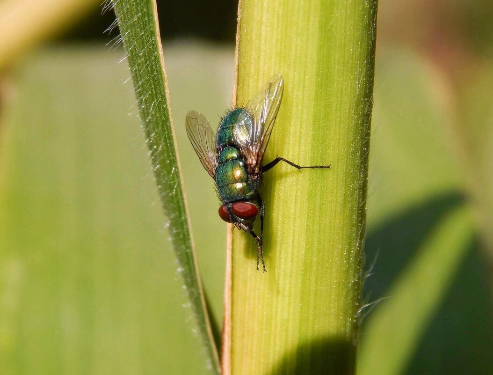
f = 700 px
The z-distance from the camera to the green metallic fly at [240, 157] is five centimetres.
